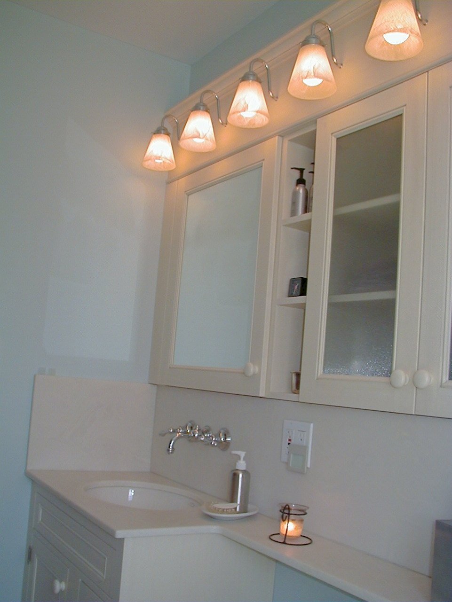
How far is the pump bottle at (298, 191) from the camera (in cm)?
201.0
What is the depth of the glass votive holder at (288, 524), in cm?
172.1
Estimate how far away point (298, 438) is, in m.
1.951
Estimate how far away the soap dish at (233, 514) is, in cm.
191.2
